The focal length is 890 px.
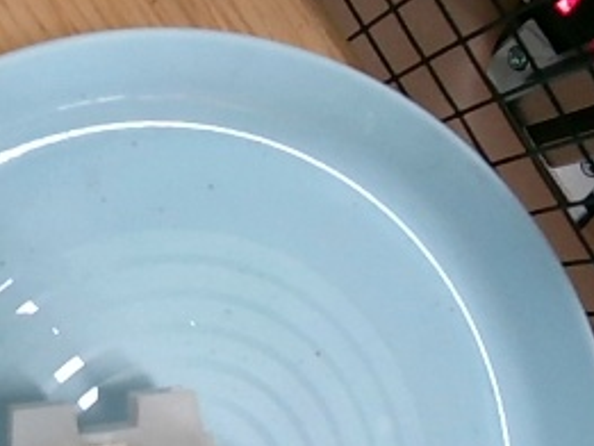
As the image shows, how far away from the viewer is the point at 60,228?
16.7cm

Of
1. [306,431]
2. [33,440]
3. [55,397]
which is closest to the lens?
[33,440]

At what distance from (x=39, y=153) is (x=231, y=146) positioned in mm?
39

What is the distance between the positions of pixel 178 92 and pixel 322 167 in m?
0.035

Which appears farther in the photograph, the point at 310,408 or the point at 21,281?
the point at 310,408

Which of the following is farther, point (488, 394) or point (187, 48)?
point (488, 394)

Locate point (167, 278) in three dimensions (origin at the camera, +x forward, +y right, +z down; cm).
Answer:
(17.7, -2.6, 1.1)

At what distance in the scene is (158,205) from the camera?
17.6cm

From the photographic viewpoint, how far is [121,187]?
0.172 m

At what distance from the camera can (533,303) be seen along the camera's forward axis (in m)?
0.195

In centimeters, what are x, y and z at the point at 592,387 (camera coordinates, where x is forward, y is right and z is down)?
(19.5, 6.2, 3.5)

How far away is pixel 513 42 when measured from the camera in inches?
16.34

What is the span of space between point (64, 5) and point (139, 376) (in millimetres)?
77

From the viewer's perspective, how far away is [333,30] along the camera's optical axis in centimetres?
20.3

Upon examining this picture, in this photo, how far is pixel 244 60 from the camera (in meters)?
0.171

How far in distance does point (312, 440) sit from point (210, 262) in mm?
44

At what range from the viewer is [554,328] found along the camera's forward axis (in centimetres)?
19.5

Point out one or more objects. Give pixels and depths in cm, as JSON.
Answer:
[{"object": "pale blue plate", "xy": [431, 374], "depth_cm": 19.7}]
